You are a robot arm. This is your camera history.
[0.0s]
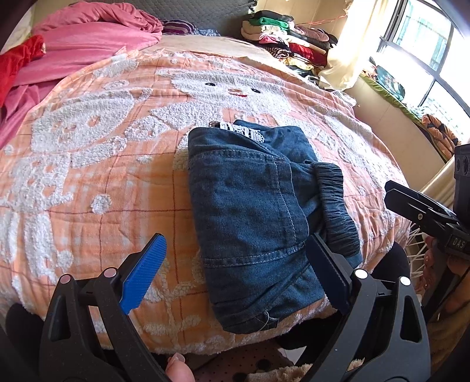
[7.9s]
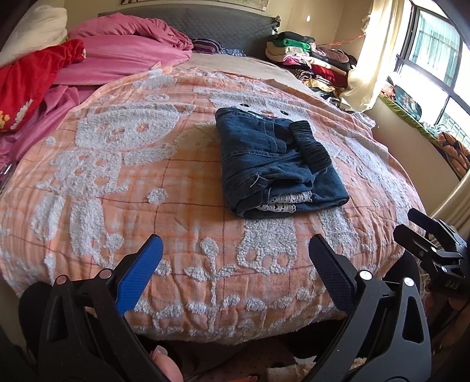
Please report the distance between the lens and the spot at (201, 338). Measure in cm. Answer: Approximately 15.6 cm.
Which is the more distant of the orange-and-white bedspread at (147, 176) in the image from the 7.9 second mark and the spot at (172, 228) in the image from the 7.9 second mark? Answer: The orange-and-white bedspread at (147, 176) in the image from the 7.9 second mark.
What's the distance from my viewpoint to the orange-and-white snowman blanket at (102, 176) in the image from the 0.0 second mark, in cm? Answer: Approximately 16.4 cm.
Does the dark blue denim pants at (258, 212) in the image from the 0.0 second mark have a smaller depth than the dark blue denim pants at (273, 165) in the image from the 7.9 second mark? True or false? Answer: True.
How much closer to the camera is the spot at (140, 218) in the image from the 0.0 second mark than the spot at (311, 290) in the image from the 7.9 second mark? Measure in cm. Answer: 2.8 cm.
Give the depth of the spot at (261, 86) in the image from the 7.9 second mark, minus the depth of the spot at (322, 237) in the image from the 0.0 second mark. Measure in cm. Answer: 52.1 cm.
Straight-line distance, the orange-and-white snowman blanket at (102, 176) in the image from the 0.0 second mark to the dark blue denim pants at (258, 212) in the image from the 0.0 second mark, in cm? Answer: Approximately 17.1 cm.
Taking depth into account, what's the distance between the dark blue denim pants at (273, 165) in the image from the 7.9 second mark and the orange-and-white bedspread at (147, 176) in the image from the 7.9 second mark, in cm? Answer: Approximately 15.8 cm.
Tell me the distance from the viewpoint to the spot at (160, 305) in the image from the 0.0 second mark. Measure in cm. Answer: Approximately 12.2 cm.
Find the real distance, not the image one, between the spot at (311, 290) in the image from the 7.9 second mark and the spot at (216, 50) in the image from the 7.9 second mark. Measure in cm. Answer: Approximately 193.2 cm.
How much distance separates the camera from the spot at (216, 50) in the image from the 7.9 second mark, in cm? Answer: Approximately 140.4 cm.
